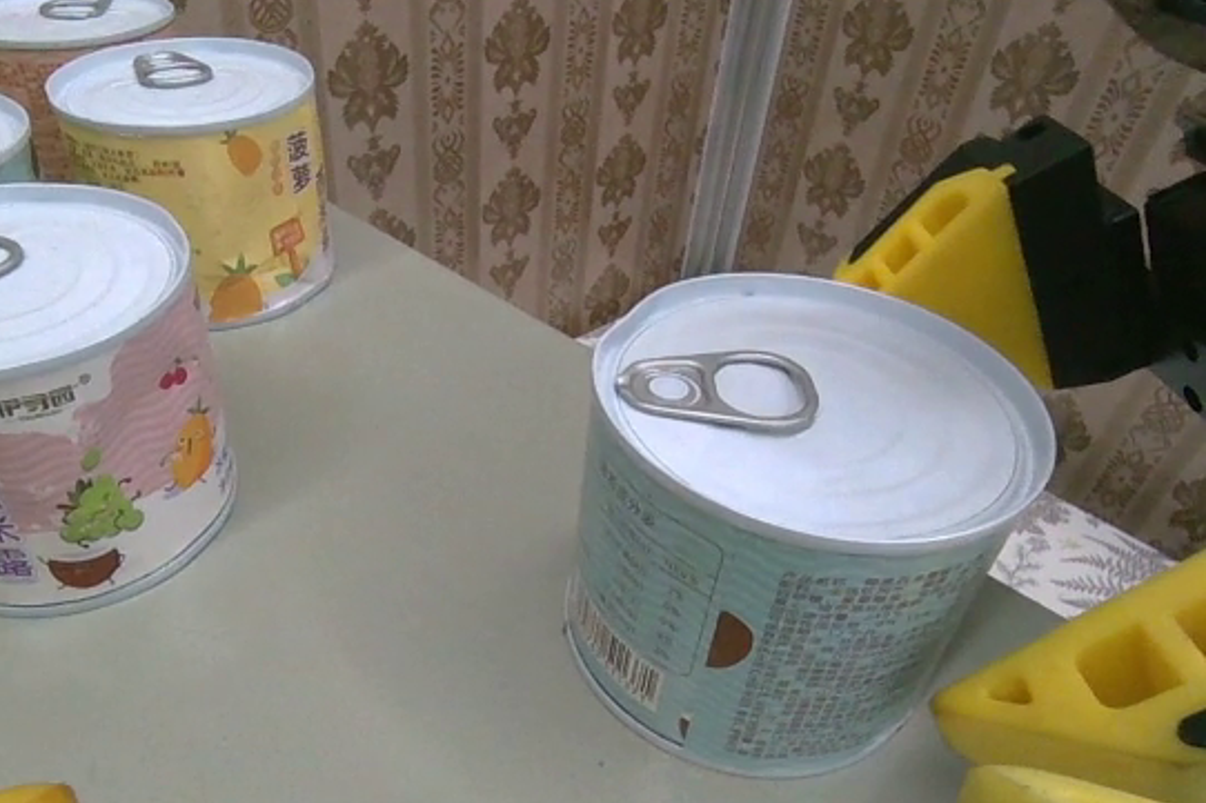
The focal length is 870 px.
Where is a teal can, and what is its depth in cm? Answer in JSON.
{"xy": [817, 461], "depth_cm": 13.4}
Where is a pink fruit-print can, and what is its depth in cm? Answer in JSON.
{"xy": [1, 350], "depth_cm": 15.2}
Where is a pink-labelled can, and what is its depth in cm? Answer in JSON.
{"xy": [12, 34], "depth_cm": 27.4}
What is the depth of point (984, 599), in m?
0.194
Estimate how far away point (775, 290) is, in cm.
16.7
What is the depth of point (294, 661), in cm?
17.7
